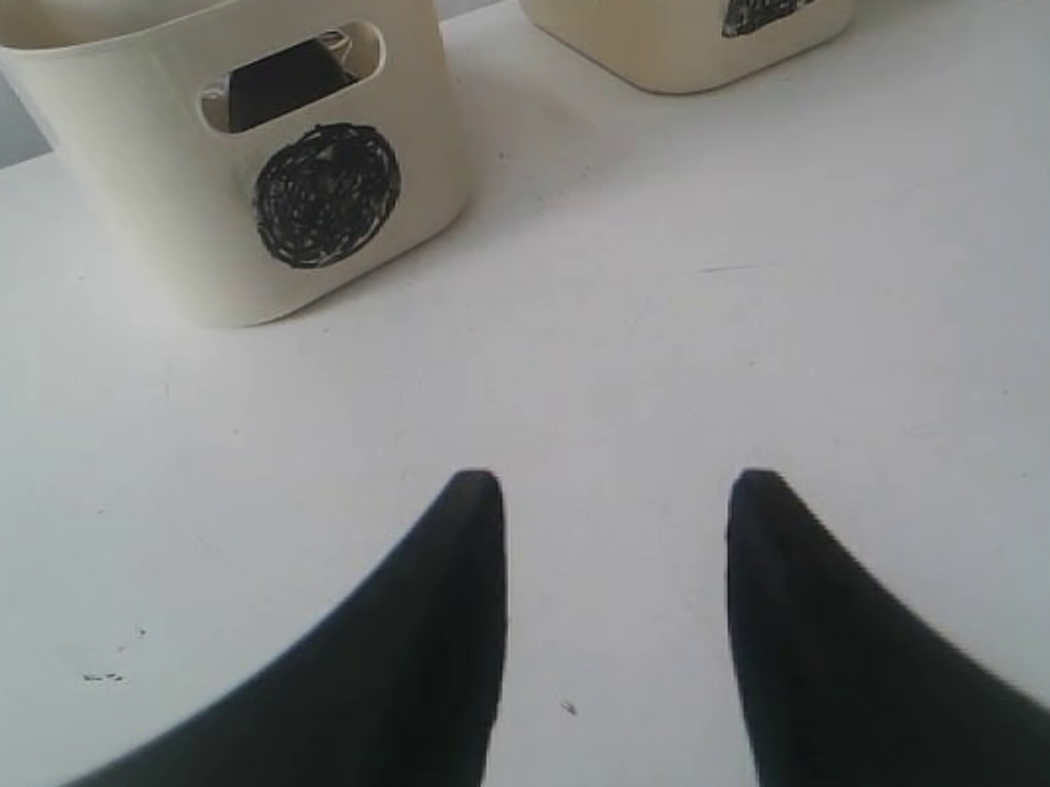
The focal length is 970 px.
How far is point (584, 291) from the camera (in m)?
0.421
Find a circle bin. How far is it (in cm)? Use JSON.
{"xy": [133, 186], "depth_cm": 37.9}
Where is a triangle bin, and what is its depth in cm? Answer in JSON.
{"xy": [645, 10], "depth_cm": 51.9}
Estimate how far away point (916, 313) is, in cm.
37.2
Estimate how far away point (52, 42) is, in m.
0.492
